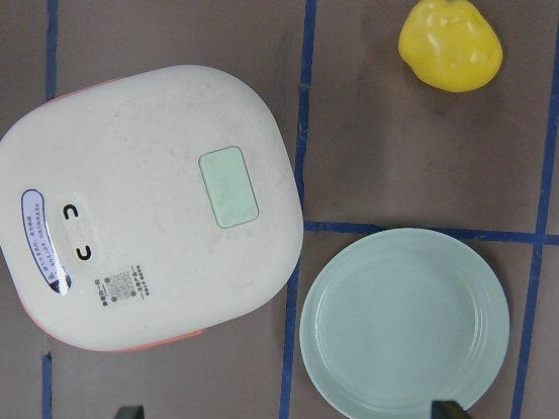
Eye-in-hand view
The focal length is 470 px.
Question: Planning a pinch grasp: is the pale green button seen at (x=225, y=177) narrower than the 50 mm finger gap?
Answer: Yes.

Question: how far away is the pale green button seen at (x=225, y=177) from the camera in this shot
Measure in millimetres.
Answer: 273 mm.

